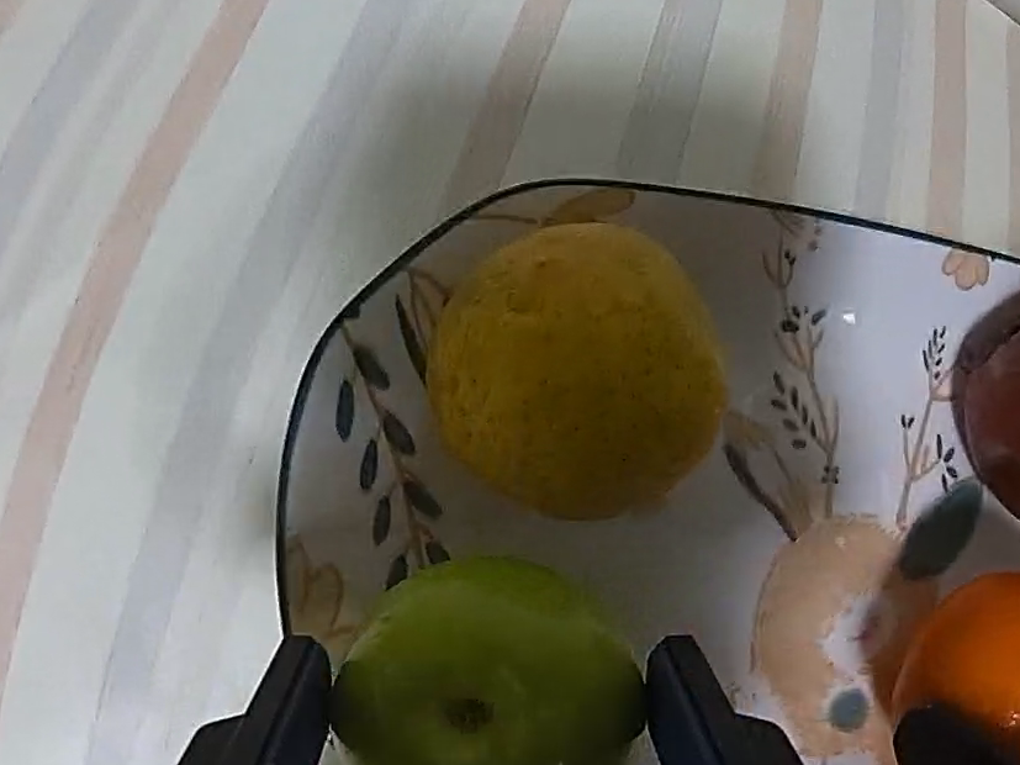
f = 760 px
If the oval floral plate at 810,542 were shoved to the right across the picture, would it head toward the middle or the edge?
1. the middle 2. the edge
2
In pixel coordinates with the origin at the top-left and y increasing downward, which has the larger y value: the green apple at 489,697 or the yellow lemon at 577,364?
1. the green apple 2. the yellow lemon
1
